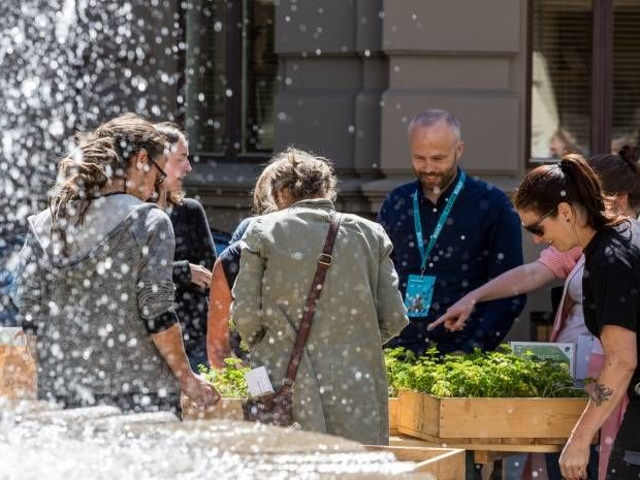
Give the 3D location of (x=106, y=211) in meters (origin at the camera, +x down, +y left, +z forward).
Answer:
(-0.10, 0.74, 10.23)

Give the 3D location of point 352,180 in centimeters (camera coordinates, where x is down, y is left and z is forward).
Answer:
(-41, -22, 2025)

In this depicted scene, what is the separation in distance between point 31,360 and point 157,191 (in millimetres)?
1970

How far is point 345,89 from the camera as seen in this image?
2051 centimetres

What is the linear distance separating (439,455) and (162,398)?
1650mm

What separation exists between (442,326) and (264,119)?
339 inches

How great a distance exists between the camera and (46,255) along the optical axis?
33.6 ft

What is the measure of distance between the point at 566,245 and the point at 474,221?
365cm

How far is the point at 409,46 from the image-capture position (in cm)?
1975

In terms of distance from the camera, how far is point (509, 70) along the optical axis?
20.1 meters

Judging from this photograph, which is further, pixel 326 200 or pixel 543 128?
pixel 543 128

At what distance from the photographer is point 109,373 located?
10.1m

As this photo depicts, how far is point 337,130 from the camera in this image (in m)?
20.4

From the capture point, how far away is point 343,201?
20.1 m

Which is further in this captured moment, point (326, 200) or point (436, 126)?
point (436, 126)

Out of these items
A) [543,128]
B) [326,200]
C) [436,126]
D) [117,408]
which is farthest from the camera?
[543,128]

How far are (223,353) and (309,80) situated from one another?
7.83 metres

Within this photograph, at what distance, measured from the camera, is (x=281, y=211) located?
36.0 ft

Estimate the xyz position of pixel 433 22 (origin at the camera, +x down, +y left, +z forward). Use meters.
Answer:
(-1.47, -0.76, 19.86)

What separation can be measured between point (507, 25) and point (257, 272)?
9301 mm

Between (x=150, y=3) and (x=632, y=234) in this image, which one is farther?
(x=150, y=3)

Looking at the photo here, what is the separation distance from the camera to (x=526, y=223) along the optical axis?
10077 millimetres

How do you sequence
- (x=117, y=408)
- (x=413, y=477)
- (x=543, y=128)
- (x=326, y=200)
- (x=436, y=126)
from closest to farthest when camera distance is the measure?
(x=413, y=477) < (x=117, y=408) < (x=326, y=200) < (x=436, y=126) < (x=543, y=128)
